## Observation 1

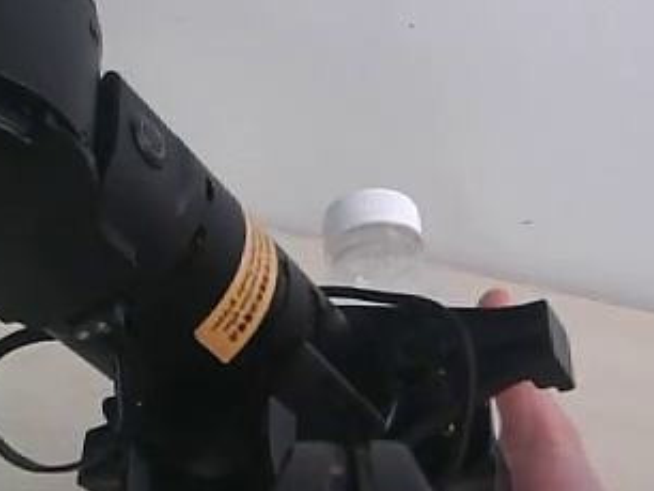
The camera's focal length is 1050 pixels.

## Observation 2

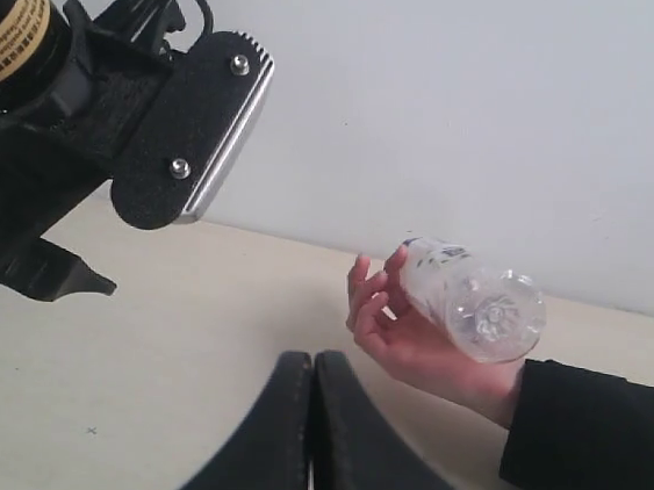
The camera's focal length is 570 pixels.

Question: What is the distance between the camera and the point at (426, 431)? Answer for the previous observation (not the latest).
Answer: 33.7 centimetres.

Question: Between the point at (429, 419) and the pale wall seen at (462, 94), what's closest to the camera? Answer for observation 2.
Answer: The point at (429, 419).

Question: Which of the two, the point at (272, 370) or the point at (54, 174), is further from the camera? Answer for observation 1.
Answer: The point at (272, 370).

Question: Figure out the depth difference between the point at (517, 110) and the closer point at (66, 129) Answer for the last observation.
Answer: 43.3 centimetres.

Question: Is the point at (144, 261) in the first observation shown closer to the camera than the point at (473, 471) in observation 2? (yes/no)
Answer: Yes.

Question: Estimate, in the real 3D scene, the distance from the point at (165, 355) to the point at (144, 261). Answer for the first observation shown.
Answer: 3.7 centimetres.

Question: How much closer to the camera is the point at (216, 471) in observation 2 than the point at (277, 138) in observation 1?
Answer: 69.4 centimetres.

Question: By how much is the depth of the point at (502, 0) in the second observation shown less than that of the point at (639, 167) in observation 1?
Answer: 10.3 centimetres.

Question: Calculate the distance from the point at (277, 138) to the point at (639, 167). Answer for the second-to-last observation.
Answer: 25.7 centimetres.

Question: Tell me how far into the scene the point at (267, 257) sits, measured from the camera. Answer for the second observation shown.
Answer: 73.0 centimetres.

